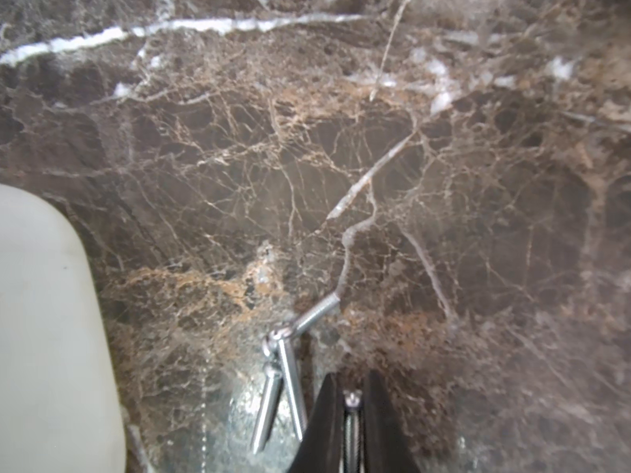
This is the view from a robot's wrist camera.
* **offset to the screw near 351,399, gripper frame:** Right by 0.1 cm, down by 0.3 cm, back by 0.2 cm
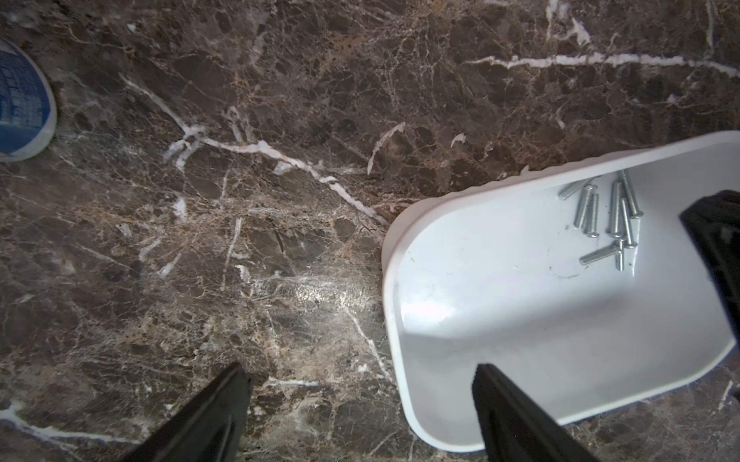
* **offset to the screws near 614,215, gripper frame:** Right by 21.1 cm, up by 0.2 cm, forward by 13.5 cm
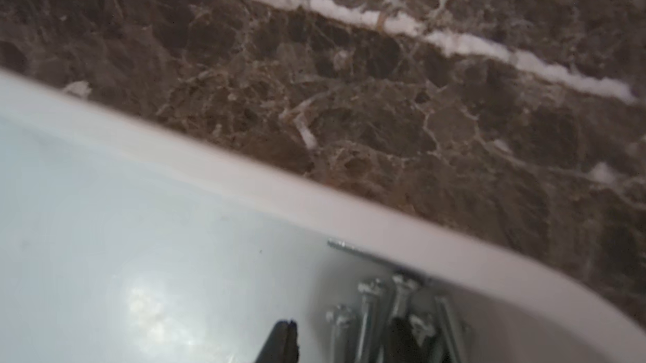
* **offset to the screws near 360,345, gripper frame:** Right by 0.7 cm, down by 1.2 cm, forward by 0.7 cm
